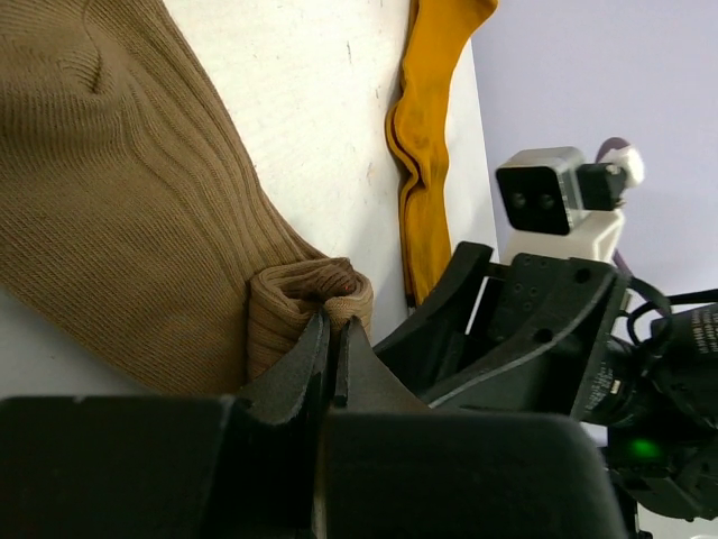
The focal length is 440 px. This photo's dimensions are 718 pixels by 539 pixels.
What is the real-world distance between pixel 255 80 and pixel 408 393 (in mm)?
136

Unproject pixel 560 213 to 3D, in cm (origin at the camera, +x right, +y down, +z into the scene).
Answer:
(10.5, -3.0, 22.5)

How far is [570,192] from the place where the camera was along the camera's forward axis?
21.9cm

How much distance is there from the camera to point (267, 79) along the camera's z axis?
17.2 cm

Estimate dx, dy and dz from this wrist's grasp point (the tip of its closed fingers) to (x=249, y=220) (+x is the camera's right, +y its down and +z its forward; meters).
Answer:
(-0.032, -0.036, 0.006)

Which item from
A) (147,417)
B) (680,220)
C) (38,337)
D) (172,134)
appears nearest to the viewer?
(147,417)

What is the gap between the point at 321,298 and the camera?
0.160 m

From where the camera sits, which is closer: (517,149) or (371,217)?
(371,217)

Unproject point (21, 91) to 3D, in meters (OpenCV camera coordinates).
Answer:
(-0.067, -0.036, 0.087)

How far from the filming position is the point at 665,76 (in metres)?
0.440

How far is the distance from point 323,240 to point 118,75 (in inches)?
4.48

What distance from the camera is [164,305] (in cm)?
12.6

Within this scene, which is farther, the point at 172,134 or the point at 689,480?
the point at 689,480

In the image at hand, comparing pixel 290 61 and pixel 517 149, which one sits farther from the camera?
pixel 517 149

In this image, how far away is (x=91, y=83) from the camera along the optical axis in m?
0.102

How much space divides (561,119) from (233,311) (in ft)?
1.582

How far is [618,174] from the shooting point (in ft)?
0.711

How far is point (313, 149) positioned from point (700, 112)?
17.98 inches

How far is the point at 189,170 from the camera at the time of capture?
0.133 m

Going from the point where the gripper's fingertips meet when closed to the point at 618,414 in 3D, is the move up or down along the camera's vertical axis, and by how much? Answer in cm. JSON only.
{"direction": "down", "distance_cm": 6.1}

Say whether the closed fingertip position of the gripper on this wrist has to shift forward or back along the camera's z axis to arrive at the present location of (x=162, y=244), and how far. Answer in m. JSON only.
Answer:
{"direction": "back", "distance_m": 0.025}

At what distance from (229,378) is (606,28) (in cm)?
49.9

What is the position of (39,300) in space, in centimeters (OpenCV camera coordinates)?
(-7.2, 0.6, 9.8)

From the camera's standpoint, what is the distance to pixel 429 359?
22.3 centimetres

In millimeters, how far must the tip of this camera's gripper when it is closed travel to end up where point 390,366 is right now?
72

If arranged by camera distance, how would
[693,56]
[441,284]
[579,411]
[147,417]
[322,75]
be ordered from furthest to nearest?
[693,56]
[441,284]
[322,75]
[579,411]
[147,417]

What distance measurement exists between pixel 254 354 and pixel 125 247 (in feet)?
0.187
